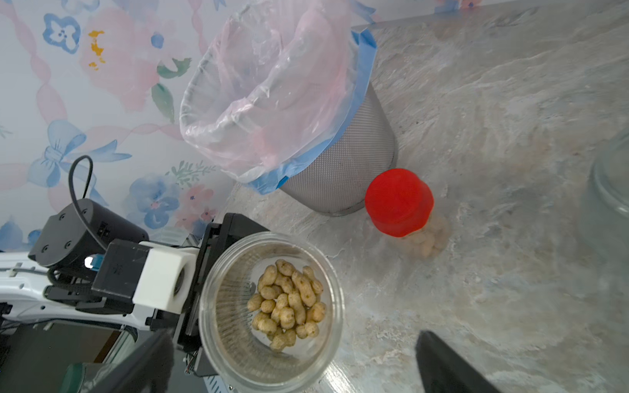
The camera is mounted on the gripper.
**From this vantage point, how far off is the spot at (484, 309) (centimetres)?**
32 centimetres

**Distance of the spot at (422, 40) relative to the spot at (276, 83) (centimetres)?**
46 centimetres

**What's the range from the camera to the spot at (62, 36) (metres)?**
0.47 metres

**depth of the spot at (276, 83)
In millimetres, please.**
244 millimetres

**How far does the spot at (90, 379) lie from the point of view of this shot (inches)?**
23 inches

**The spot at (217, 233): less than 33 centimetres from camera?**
yep

